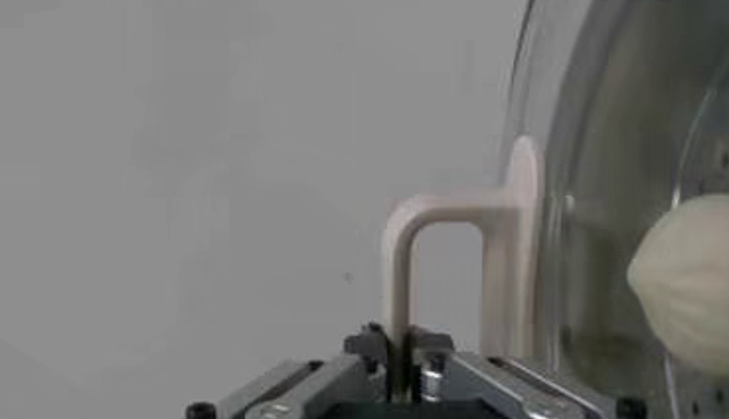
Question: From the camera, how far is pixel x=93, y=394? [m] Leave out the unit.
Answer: 0.535

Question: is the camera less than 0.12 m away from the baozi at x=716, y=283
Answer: no

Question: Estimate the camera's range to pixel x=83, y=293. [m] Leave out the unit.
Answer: 0.521

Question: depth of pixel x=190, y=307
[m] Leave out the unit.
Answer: 0.523

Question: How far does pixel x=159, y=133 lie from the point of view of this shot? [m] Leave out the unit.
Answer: 0.500

